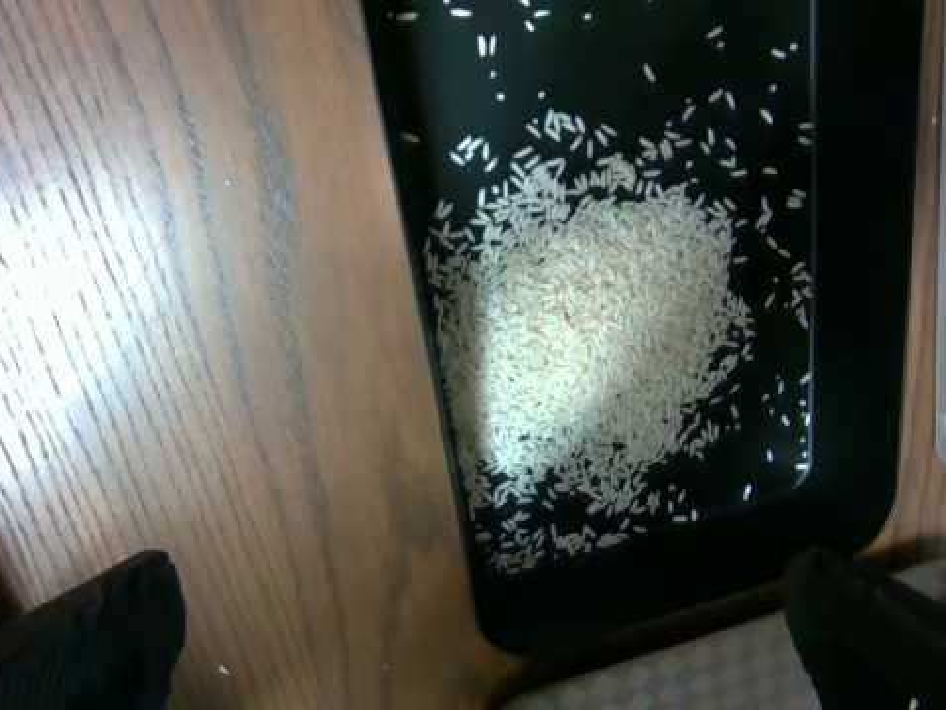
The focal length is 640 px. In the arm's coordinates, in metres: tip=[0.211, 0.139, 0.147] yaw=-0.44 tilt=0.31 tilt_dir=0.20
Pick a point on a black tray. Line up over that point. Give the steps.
Black tray: pixel (564, 602)
Where the gripper would land: (375, 333)
Offset right in the image ≈ 0.078 m
Offset up in the image ≈ -0.124 m
Image right, in the arm's axes = (cos(yaw), sin(yaw)) = (cos(-0.44), sin(-0.44)) = (0.905, -0.426)
Image up, in the arm's axes = (-sin(yaw), cos(yaw)) = (0.426, 0.905)
Move = offset right · image right + offset up · image up = 0.078 · (0.905, -0.426) + (-0.124) · (0.426, 0.905) = (0.018, -0.145) m
New position = tip + move = (0.211, 0.139) + (0.018, -0.145) = (0.229, -0.006) m
Length of the move = √(0.018² + (-0.145)²) = 0.146 m
Already lined up (within 0.02 m)? 0.146 ≥ 0.02, so no
